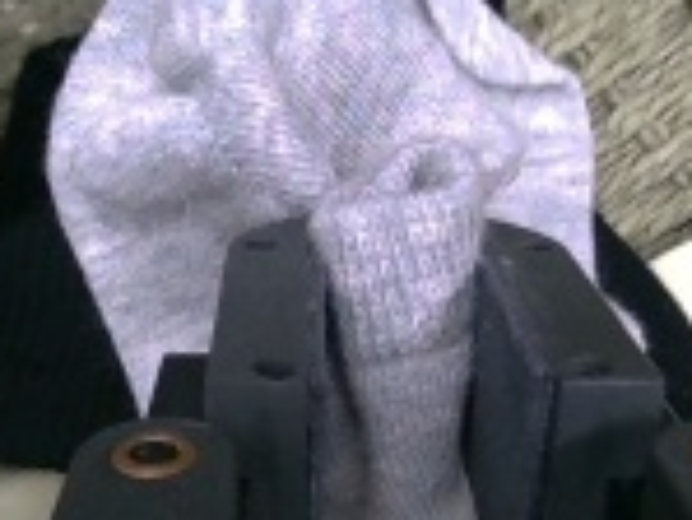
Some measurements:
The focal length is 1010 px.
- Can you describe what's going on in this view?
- A dark gripper is pinching a piece of soft, light grey knitted fabric between its two jaws. Something black lies behind the fabric, and a rough, woven-looking beige surface shows in the upper right. The picture is close up and a bit blurry.
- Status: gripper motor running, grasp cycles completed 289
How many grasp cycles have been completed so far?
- The gripper has completed 289 grasp cycles.
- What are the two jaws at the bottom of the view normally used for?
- They are used to grip and hold objects.
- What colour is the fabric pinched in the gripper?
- Light grey.
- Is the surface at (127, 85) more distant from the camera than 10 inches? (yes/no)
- no
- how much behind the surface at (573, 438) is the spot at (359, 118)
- 1.8 inches
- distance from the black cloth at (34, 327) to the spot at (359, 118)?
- 3.0 inches
